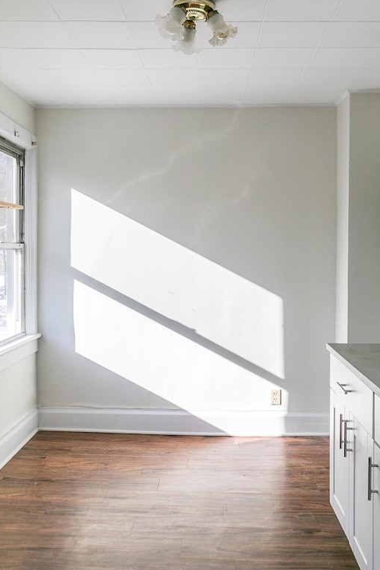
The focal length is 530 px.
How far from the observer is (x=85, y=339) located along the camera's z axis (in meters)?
3.85

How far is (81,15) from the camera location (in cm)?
230

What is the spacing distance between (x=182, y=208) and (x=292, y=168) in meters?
0.83

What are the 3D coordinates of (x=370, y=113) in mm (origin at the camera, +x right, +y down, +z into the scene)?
(1173, -1115, 3354)

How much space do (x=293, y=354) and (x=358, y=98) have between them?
70.3 inches

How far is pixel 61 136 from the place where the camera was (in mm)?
3778

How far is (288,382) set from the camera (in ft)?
12.3

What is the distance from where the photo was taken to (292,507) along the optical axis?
107 inches

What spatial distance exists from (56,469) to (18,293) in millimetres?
1230

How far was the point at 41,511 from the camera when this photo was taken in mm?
2706

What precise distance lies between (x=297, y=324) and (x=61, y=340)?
5.62ft

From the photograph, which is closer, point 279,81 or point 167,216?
point 279,81

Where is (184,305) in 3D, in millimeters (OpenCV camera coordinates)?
(-42, 142, 3765)

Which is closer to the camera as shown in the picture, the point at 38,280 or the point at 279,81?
the point at 279,81

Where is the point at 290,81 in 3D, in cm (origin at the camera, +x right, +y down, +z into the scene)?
(61, -124, 315)

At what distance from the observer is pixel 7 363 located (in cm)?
329

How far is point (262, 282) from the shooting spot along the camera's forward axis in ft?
12.2

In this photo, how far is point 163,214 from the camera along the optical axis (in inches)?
148

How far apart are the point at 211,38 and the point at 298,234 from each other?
67.4 inches

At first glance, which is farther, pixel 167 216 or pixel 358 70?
pixel 167 216

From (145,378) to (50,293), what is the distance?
0.93 m
